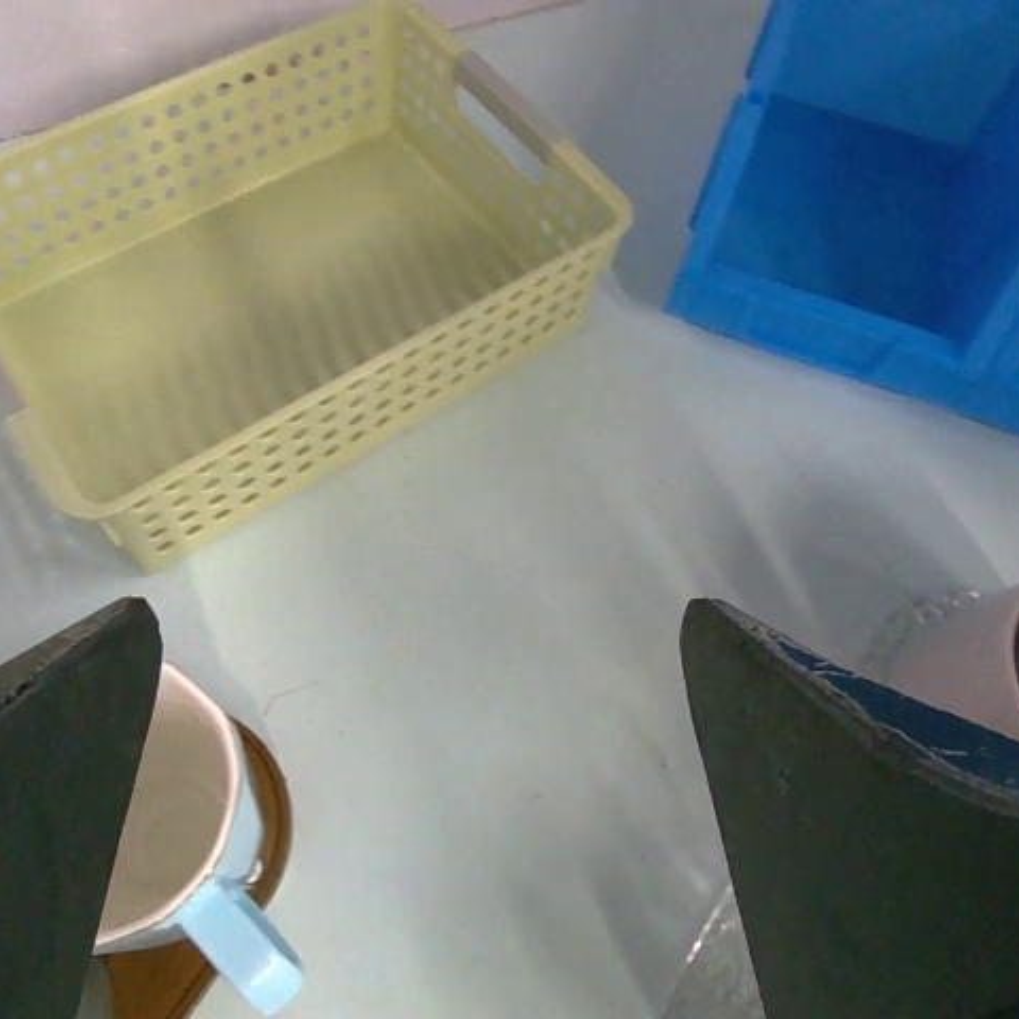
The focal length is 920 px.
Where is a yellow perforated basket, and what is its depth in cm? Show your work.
Location: (243, 266)
Edges: (182, 78), (386, 436)
Size in the image = sqrt((386 - 182)^2 + (436 - 78)^2) = 412 px
Actual size ≈ 21.9 cm
Depth = focal length * actual size / size in the image = 920 * 21.9 / 412 = 48.9 cm
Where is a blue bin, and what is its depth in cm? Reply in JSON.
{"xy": [947, 128], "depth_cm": 54.2}
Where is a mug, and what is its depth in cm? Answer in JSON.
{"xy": [192, 833], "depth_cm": 25.8}
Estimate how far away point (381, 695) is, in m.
0.41
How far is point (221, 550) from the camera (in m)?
0.44
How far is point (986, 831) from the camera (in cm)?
6.9
